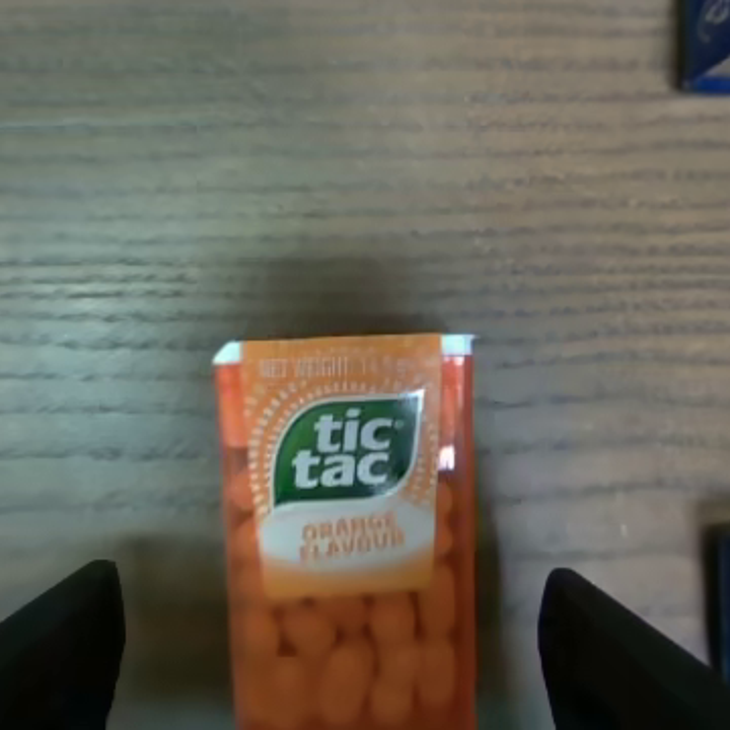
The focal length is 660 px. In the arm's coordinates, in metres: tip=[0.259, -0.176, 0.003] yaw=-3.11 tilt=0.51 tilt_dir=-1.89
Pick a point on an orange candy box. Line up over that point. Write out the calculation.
Orange candy box: pixel (343, 538)
Going straight down, the gripper lands at: (320, 610)
Gap right in the image ≈ 0.001 m
Gap up in the image ≈ 0.016 m
Image right, in the arm's axes = (cos(yaw), sin(yaw)) = (cos(-3.11), sin(-3.11)) = (-1.000, -0.032)
Image up, in the arm's axes = (-sin(yaw), cos(yaw)) = (0.032, -1.000)
Move = gap right × image right + gap up × image up = 0.001 × (-1.000, -0.032) + 0.016 × (0.032, -1.000) = (0.000, -0.016) m
New position = tip + move = (0.259, -0.176) + (0.000, -0.016) = (0.259, -0.192) m
Distance to move = √(0.000² + (-0.016)²) = 0.016 m
Lined up before the move (within 0.02 m)? 0.016 < 0.02, so yes
